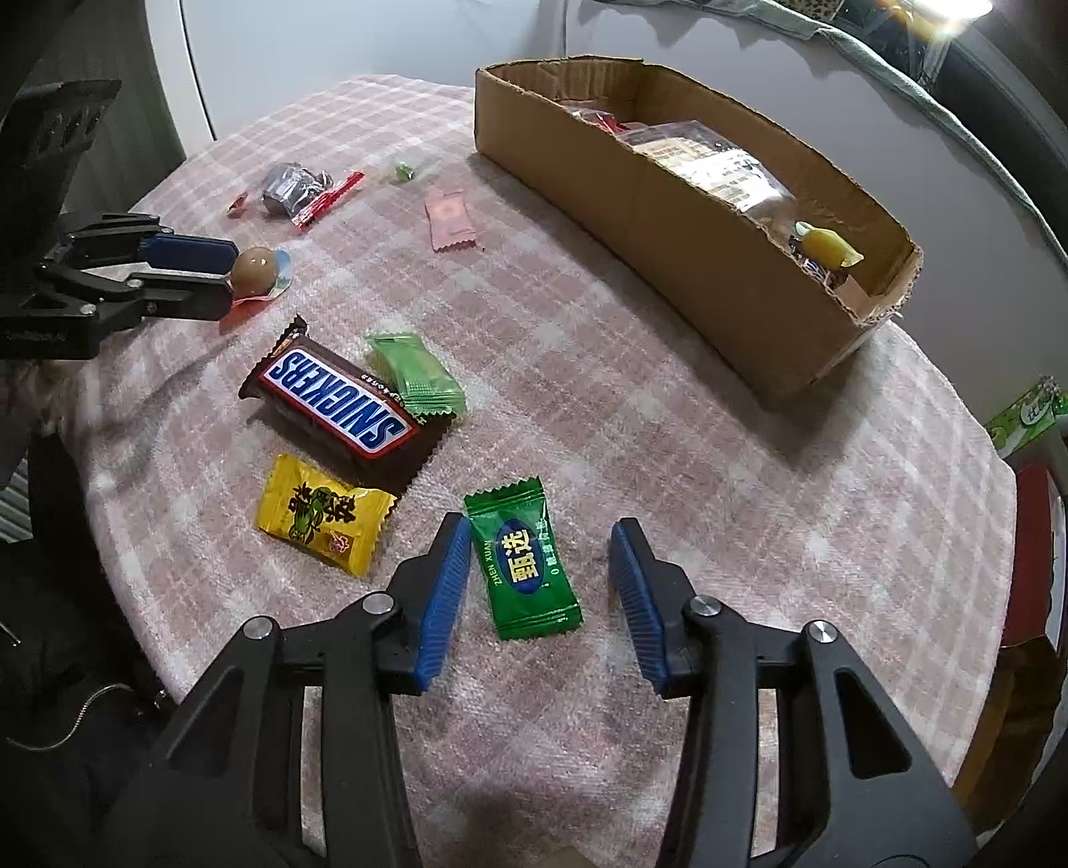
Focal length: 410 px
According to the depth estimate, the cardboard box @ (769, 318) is 132 millimeters from the camera.
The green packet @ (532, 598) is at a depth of 112 millimeters.
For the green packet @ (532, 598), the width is 23 millimeters.
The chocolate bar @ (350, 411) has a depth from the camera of 119 millimeters.
